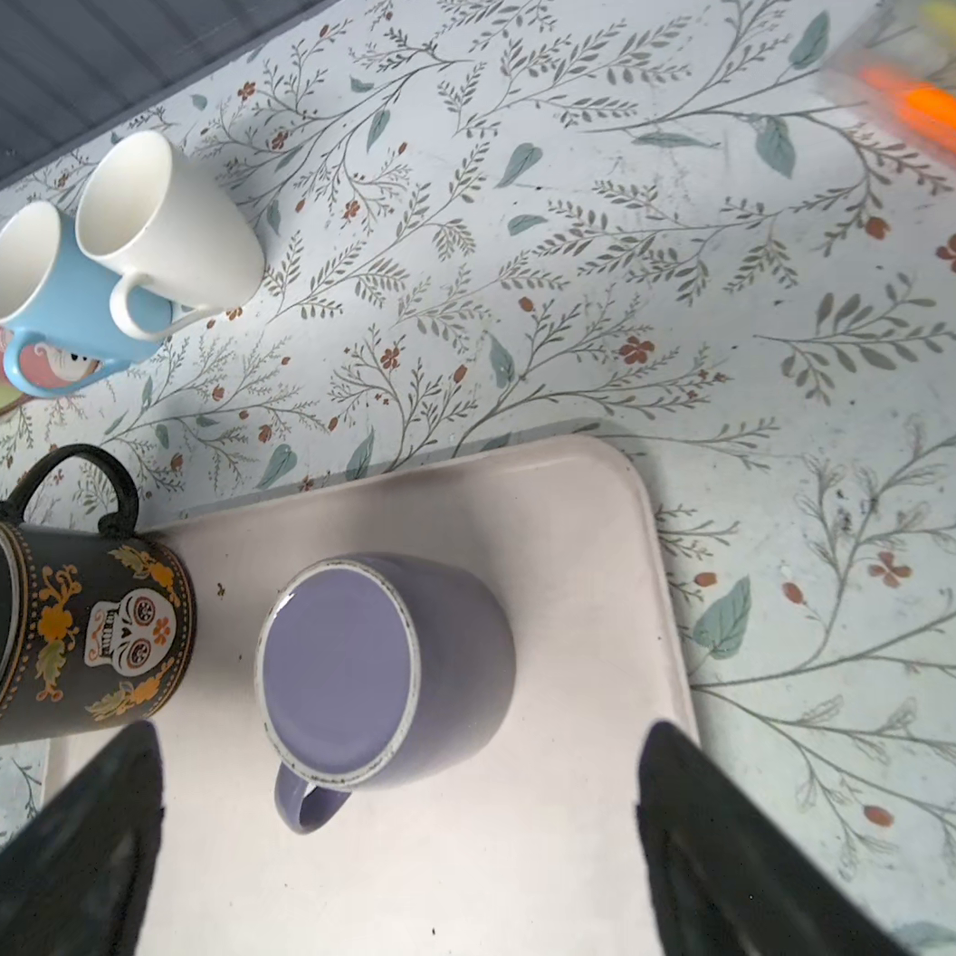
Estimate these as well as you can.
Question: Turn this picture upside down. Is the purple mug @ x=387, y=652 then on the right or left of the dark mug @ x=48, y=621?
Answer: left

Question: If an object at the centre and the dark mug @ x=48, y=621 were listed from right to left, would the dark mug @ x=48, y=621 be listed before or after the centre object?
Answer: after

